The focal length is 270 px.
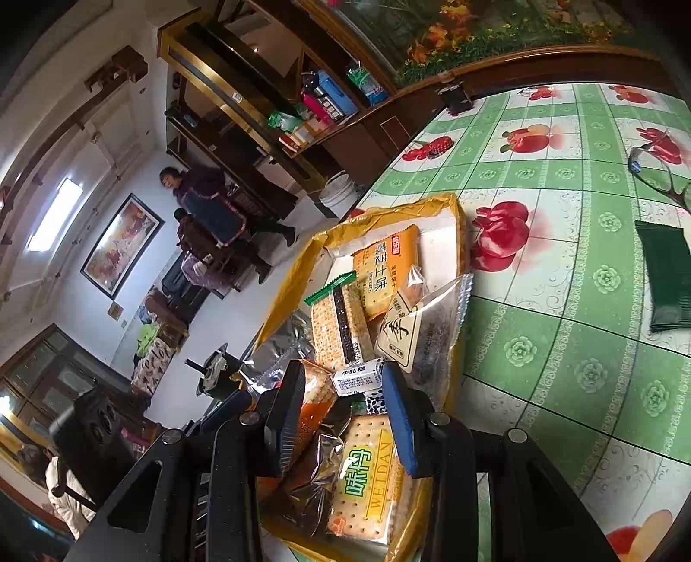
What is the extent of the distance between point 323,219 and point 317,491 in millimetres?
2697

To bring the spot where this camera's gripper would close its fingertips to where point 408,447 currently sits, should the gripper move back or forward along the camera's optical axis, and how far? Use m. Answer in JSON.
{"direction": "back", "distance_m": 0.059}

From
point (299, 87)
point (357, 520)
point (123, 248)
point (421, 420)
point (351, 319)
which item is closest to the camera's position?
point (421, 420)

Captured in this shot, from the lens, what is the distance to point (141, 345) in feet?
12.15

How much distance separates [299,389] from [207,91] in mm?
2638

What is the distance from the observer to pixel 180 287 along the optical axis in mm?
3905

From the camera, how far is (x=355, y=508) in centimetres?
12.3

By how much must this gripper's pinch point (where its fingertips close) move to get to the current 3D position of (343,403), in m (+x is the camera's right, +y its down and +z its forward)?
(0.000, 0.037, 0.045)

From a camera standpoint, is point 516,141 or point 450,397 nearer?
point 450,397

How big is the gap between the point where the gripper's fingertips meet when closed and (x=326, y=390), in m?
0.05

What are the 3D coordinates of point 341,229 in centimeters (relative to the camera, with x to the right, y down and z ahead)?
(0.0, -8.0, 30.4)

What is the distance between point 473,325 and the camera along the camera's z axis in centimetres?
17.5

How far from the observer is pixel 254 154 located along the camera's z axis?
11.565ft

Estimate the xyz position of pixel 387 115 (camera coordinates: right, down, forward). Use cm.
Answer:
(24.7, -98.7, 116.7)

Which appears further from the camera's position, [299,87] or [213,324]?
[213,324]

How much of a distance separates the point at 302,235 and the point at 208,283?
138.1 centimetres

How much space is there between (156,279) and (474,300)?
5.05 meters

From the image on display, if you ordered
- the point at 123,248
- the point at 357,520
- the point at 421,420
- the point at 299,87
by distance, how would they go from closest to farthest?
the point at 421,420 < the point at 357,520 < the point at 299,87 < the point at 123,248

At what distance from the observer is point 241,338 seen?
7.622 feet

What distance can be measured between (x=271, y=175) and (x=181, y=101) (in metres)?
1.93

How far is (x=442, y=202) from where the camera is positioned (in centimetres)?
22.8

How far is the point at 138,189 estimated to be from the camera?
3480 millimetres

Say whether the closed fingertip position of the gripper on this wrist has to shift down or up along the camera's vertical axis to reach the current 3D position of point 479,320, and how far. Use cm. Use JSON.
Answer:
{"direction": "up", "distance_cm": 2.1}

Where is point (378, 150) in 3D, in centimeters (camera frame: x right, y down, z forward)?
(21.0, -84.4, 133.9)

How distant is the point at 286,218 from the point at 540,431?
3841 mm

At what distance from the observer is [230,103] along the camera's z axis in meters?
1.64

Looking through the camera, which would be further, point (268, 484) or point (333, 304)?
point (333, 304)
